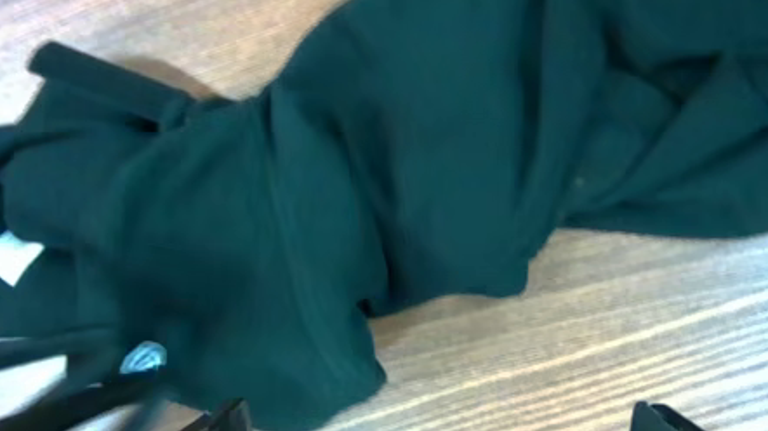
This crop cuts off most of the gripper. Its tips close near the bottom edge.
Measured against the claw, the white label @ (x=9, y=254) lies left.
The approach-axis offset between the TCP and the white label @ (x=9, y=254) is fifteen centimetres.
